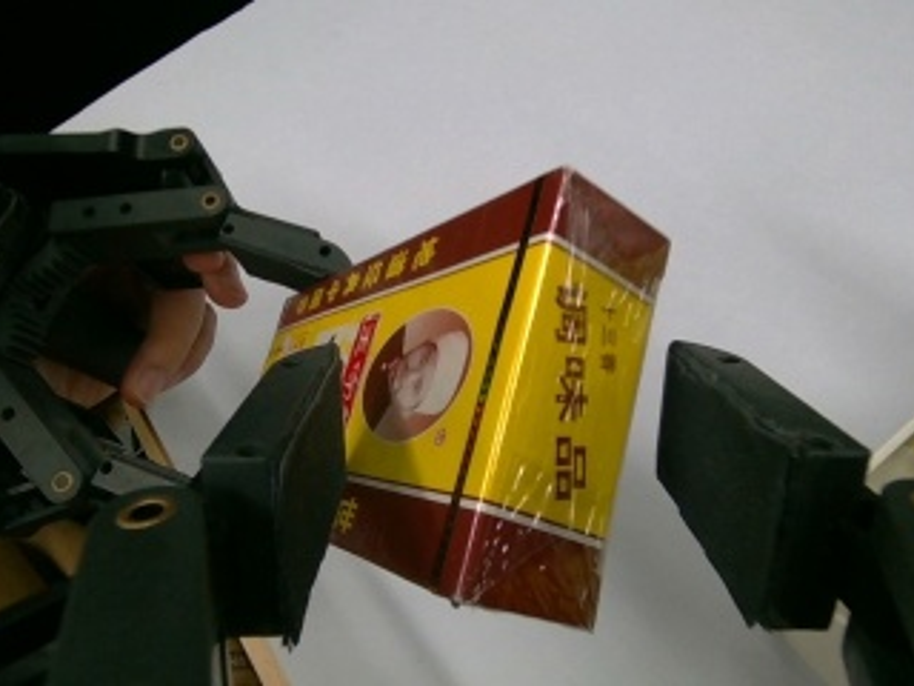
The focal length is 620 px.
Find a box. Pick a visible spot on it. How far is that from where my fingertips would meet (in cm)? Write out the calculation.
Where the fingertips would meet: pixel (499, 379), depth ~ 11.2 cm
Box: pixel (486, 321), depth ~ 10.0 cm
Forward = object depth - fingertip depth = 10.0 - 11.2 = -1.2 cm
Right of the fingertips ~ -0.3 cm
Down from the fingertips ~ -1.0 cm
Straight-line distance = sqrt(forward**2 + right**2 + down**2) = sqrt((-1.2)**2 + (-0.3)**2 + (-1.0)**2) = 1.6 cm
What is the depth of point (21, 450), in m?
0.147
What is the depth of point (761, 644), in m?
0.225
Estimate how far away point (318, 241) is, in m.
0.163
